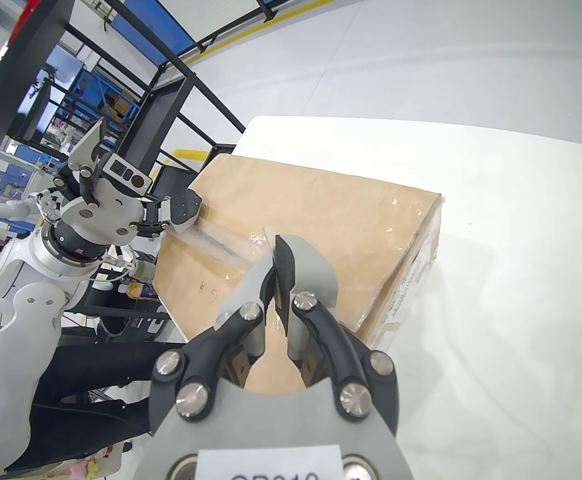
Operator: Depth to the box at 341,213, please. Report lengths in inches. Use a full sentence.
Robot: From the lens, the box at 341,213 is about 7.7 inches away.
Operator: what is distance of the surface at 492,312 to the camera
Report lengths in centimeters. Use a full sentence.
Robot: Looking through the camera, the surface at 492,312 is about 23.4 centimeters away.
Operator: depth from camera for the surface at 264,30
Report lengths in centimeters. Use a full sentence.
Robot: From the viewpoint of this photo, the surface at 264,30 is 208.2 centimeters away.
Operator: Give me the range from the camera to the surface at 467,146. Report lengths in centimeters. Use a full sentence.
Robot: Looking through the camera, the surface at 467,146 is about 29.8 centimeters away.
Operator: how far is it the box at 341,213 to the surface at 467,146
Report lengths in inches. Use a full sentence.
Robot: Measured point to point, the box at 341,213 and the surface at 467,146 are 10.3 inches apart.
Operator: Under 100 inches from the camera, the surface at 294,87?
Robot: yes
